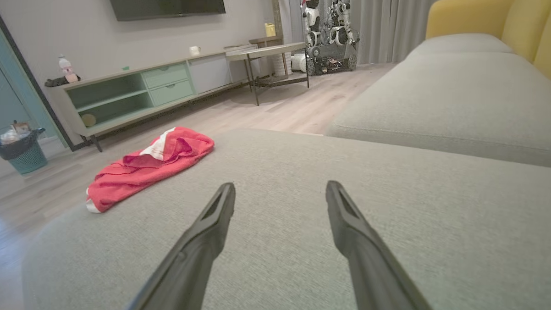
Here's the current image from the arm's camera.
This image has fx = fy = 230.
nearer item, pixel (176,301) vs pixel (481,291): pixel (176,301)
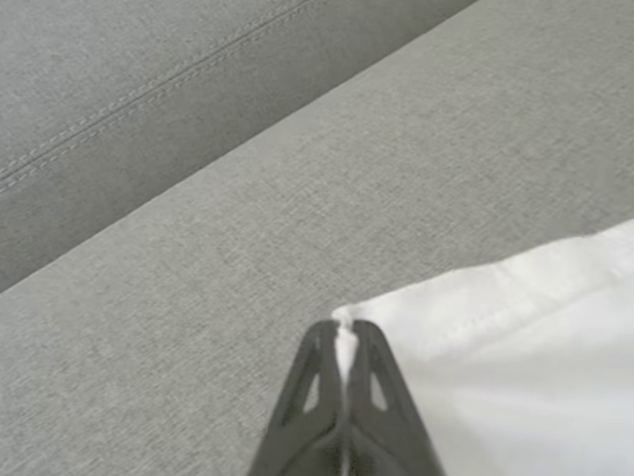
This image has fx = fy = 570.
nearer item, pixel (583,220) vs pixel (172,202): pixel (583,220)
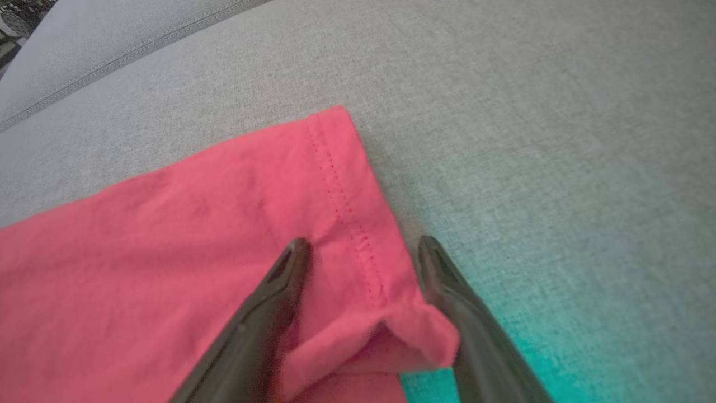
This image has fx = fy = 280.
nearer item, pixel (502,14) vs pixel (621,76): pixel (621,76)
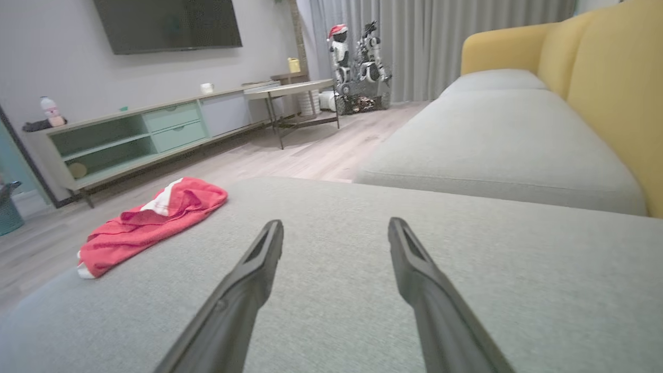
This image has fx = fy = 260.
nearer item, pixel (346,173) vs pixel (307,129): pixel (346,173)
